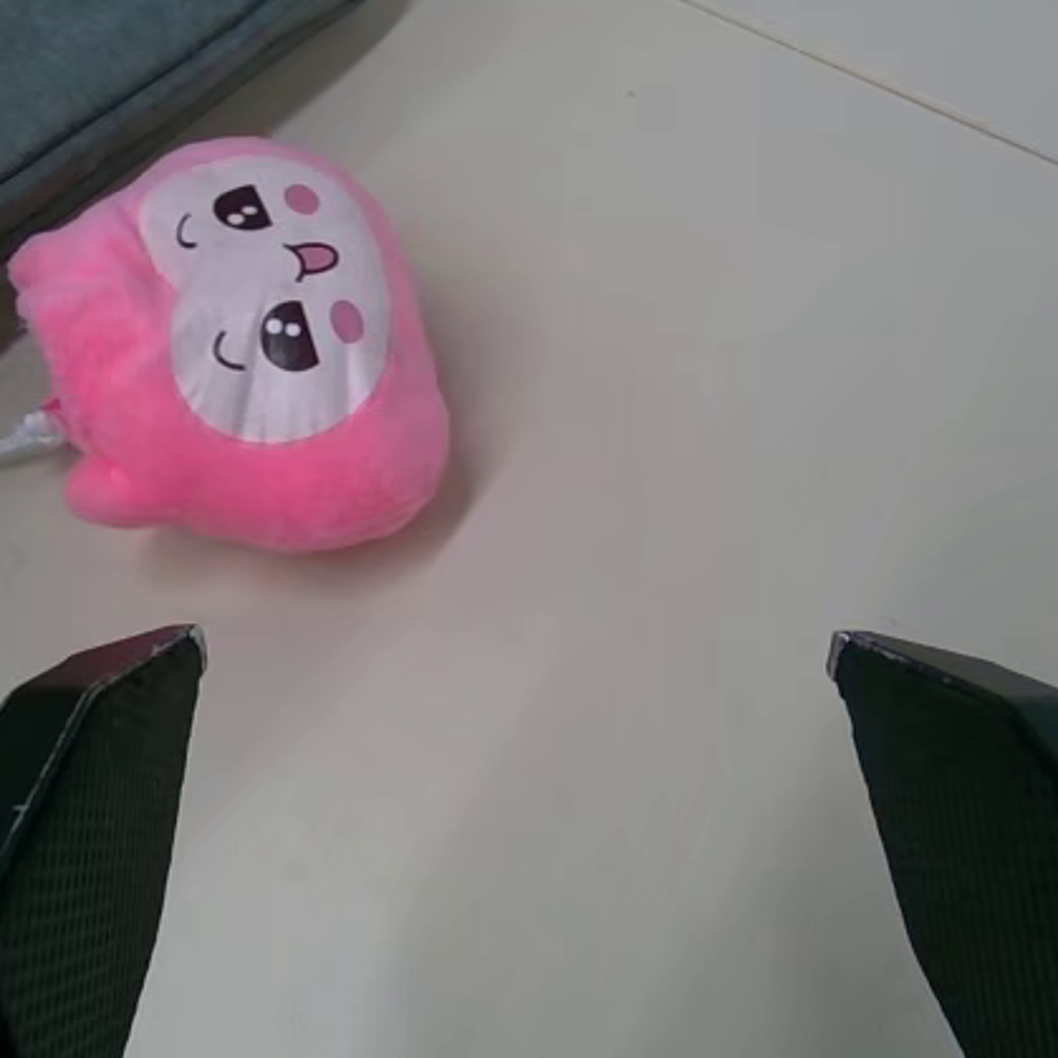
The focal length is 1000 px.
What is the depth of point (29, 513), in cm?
19.9
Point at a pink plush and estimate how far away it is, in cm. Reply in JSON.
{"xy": [223, 321], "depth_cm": 17.2}
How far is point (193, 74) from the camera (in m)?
0.226
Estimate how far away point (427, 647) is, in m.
0.186
